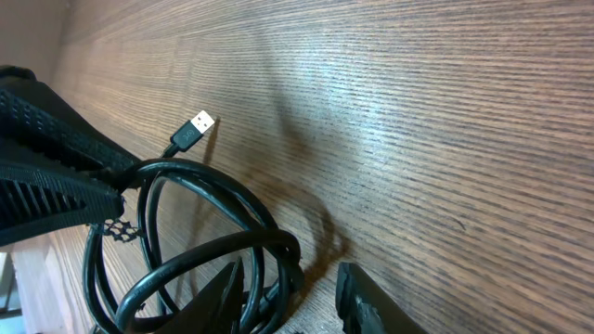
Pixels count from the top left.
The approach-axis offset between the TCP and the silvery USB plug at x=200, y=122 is 13.8 cm.
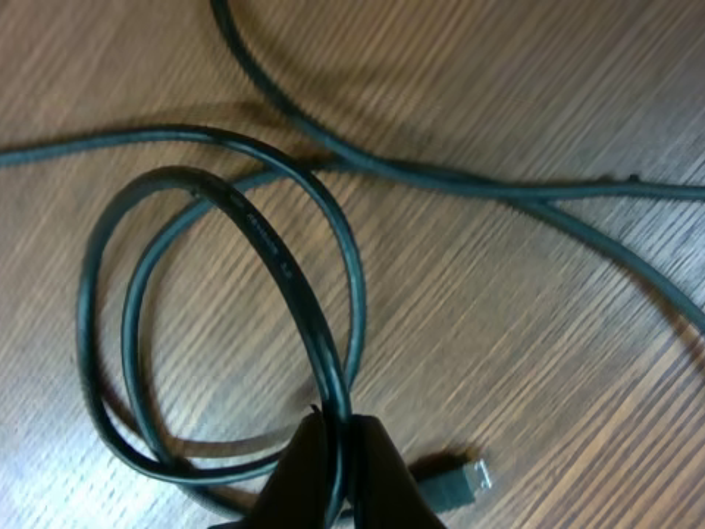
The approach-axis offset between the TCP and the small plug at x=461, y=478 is 5.2 cm.
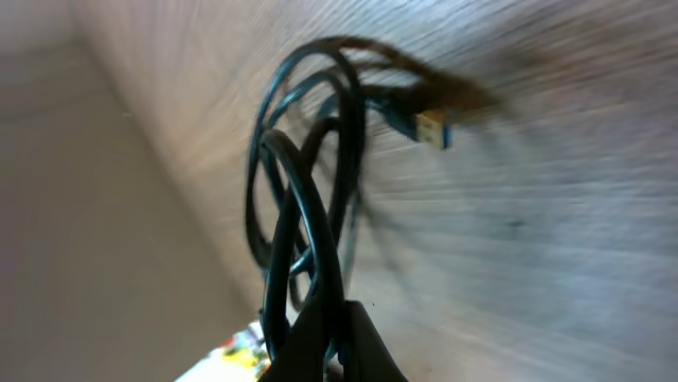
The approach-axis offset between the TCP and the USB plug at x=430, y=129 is 5.8 cm.
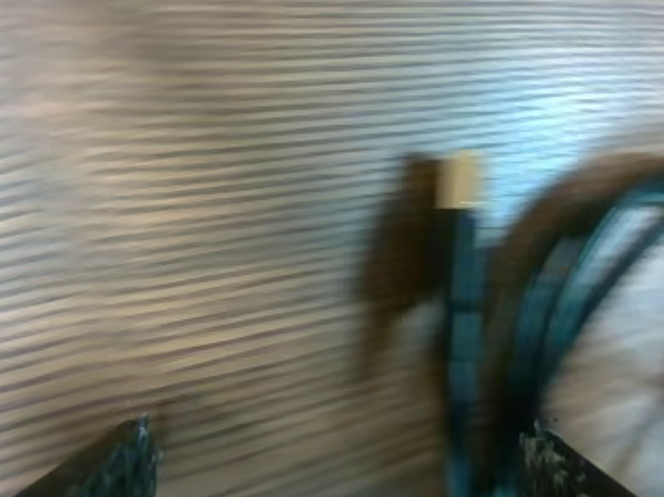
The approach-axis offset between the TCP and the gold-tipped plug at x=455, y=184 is 4.4 cm.
